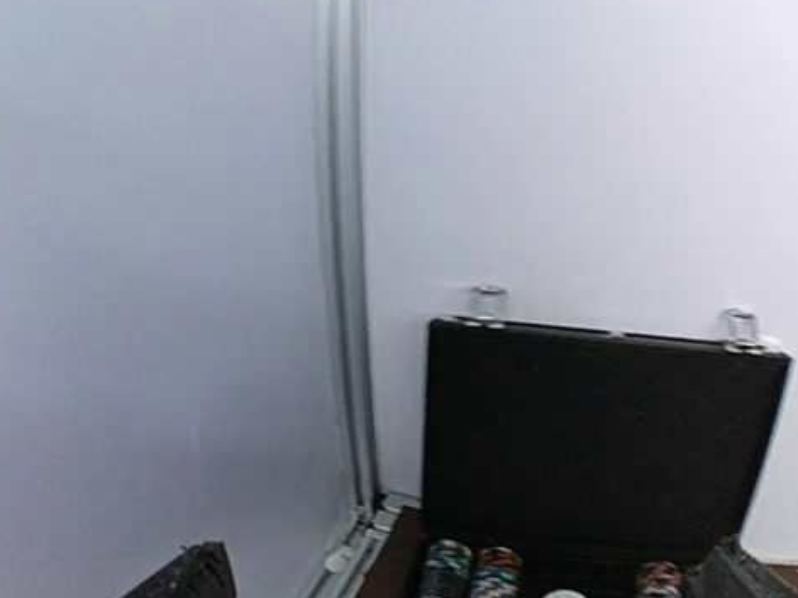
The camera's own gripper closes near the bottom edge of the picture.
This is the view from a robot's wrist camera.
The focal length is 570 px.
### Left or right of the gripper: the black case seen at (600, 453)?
Aligning the TCP with the black case seen at (600, 453) requires a shift to the right.

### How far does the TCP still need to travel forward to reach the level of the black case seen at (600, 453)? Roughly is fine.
The fingertips would draw level with the black case seen at (600, 453) after a forward move of 29 centimetres.

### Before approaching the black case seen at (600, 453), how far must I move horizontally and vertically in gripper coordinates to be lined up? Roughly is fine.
The in-plane displacement from the gripper axis to the black case seen at (600, 453) amounts to 11 centimetres right and 22 centimetres down.

